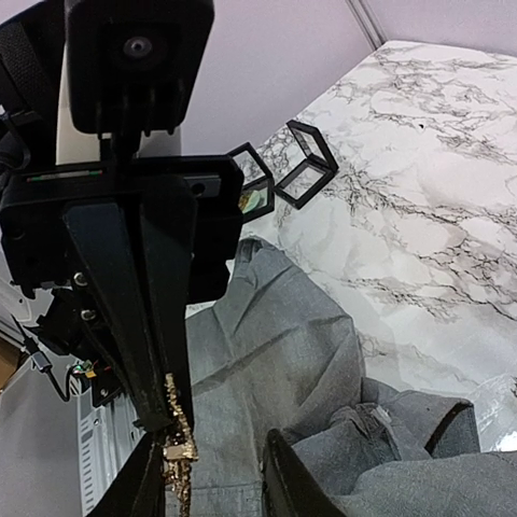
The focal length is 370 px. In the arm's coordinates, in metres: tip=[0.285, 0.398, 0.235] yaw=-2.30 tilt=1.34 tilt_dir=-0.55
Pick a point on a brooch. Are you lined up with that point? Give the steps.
Brooch: at (180, 452)
Spot straight below the gripper: (211, 446)
Error right in the image ≈ 0.002 m
Error up in the image ≈ -0.006 m
Image right, in the arm's axes = (cos(yaw), sin(yaw)) = (cos(-2.30), sin(-2.30)) = (-0.666, -0.746)
Image up, in the arm's axes = (-sin(yaw), cos(yaw)) = (0.746, -0.666)
Move = error right * image right + error up * image up = 0.002 * (-0.666, -0.746) + (-0.006) * (0.746, -0.666) = (-0.006, 0.003) m
Goal = tip + move = (0.285, 0.398) + (-0.006, 0.003) = (0.279, 0.401) m
Length of the move = sqrt((-0.006)^2 + 0.003^2) = 0.007 m
Lined up (within 0.02 m)? 0.007 < 0.02, so yes
